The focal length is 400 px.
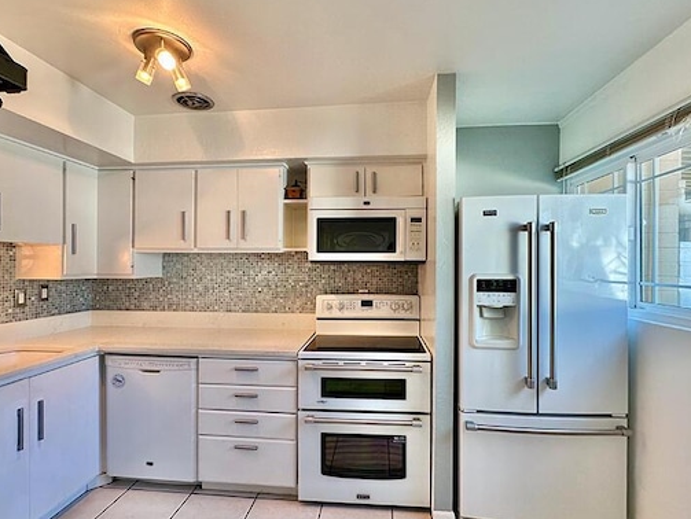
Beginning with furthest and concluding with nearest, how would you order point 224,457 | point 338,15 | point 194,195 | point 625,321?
point 194,195, point 224,457, point 625,321, point 338,15

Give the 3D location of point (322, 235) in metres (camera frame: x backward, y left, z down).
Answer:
(-2.60, 0.15, -0.16)

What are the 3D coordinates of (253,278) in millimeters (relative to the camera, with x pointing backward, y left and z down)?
(-3061, 707, 140)

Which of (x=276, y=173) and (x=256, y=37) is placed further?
(x=276, y=173)

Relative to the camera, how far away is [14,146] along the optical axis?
2201 mm

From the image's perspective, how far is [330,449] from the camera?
2290 mm

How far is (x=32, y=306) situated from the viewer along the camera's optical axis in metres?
2.66

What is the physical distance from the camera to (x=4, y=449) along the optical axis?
6.00 ft

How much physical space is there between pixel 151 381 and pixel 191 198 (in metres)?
1.23

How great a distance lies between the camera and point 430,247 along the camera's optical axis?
2.41m

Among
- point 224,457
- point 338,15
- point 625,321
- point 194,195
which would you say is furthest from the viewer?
point 194,195

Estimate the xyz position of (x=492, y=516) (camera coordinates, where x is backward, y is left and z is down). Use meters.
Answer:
(-2.08, -0.76, 1.34)

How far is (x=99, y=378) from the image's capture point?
2.46m

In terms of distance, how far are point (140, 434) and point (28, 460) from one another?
1.89ft

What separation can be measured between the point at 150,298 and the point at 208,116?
1487 millimetres

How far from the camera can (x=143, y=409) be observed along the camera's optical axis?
243 centimetres

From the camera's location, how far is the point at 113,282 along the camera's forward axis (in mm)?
3167

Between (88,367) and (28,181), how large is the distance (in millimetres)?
1132

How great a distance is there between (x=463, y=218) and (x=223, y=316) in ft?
6.40

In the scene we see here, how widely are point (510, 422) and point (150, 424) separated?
208cm

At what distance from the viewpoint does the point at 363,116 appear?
8.37ft

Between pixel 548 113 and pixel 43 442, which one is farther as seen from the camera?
pixel 548 113

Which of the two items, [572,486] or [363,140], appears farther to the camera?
[363,140]
